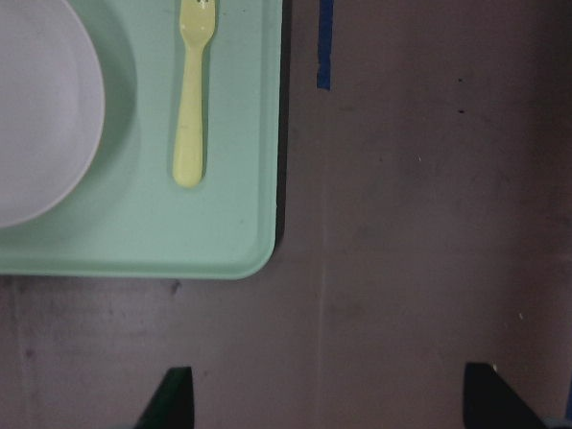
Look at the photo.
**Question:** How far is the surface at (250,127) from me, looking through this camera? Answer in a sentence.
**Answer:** Seen from the camera, the surface at (250,127) lies at a depth of 344 millimeters.

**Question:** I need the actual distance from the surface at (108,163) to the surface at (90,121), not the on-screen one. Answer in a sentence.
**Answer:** Measured point to point, the surface at (108,163) and the surface at (90,121) are 35 millimeters apart.

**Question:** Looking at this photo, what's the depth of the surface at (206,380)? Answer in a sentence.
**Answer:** The camera depth at the surface at (206,380) is 386 millimeters.

